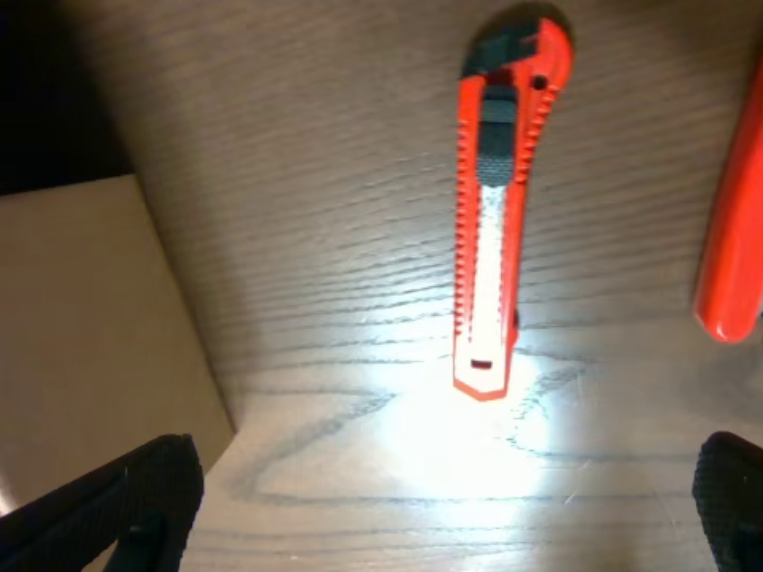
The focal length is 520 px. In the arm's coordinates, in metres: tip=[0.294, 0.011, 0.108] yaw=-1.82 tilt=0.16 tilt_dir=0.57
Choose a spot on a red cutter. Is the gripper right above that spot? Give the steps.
Red cutter: pixel (518, 61)
Going straight down, the gripper lands at: (480, 281)
Gap right in the picture ~ 0.011 m
Gap up in the picture ~ 0.079 m
Picture right, in the arm's axes = (cos(yaw), sin(yaw)) = (cos(-1.82), sin(-1.82)) = (-0.247, -0.969)
Picture up, in the arm's axes = (-sin(yaw), cos(yaw)) = (0.969, -0.247)
Move = gap right * picture right + gap up * picture up = 0.011 * (-0.247, -0.969) + 0.079 * (0.969, -0.247) = (0.074, -0.030) m
Target = tip + move = (0.294, 0.011) + (0.074, -0.030) = (0.368, -0.019) m
Distance to move = sqrt(0.074**2 + (-0.030)**2) = 0.080 m
Lined up (within 0.02 m)? 0.080 >= 0.02, so no
